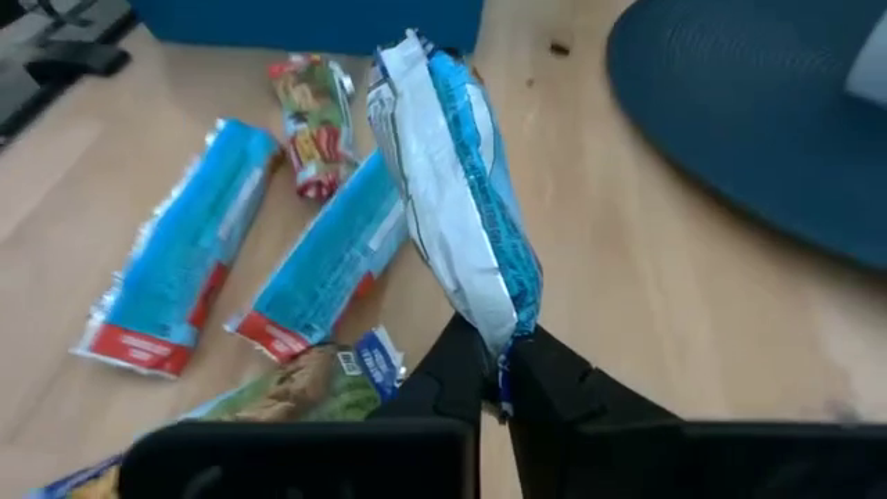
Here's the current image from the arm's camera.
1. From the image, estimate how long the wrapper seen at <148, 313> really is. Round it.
0.13 meters
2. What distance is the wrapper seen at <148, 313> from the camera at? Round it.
0.17 meters
